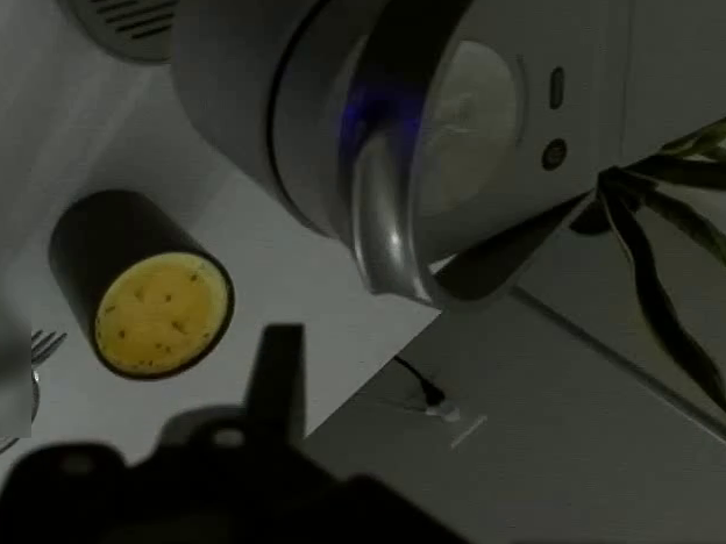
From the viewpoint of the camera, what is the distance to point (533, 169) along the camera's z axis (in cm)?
31.5

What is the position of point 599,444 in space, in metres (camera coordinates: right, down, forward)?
(0.301, 0.219, 1.078)

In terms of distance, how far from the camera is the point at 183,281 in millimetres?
513

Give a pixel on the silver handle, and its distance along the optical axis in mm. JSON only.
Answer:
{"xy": [386, 201], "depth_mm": 243}

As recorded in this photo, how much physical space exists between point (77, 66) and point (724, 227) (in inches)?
37.83

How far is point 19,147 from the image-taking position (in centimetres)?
52.3

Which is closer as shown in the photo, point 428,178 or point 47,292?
point 428,178

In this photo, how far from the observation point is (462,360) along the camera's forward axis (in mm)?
1231

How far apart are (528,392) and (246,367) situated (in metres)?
0.564

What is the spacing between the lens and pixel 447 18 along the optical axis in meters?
0.242

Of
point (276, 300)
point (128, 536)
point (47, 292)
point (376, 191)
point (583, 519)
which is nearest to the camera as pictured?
point (128, 536)

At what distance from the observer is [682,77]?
34.8 centimetres

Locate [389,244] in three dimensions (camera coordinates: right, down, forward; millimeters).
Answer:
(8, -8, 249)

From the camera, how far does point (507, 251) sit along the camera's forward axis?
1.049 ft

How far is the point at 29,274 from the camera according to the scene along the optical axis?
56.4 centimetres

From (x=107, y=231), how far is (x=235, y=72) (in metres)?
0.263

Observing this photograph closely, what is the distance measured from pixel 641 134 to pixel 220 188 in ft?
1.122

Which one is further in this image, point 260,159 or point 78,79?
point 78,79
